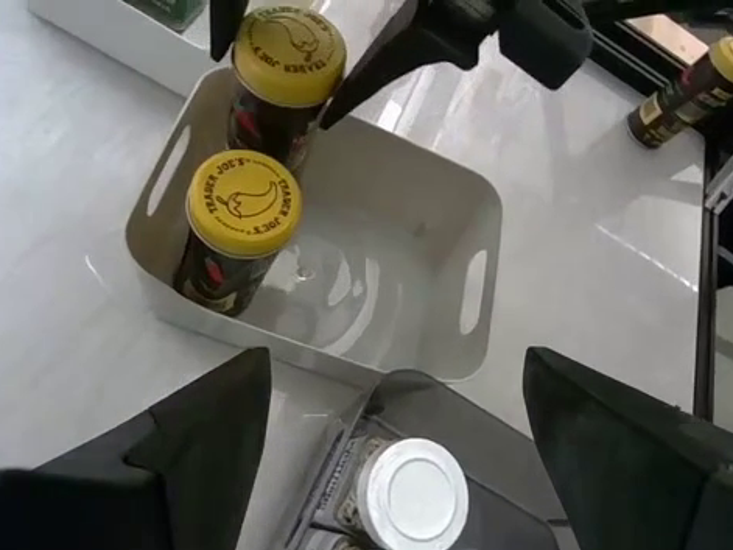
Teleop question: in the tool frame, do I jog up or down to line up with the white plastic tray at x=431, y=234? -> Move down.
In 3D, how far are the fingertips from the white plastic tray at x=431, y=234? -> It's 26.7 centimeters.
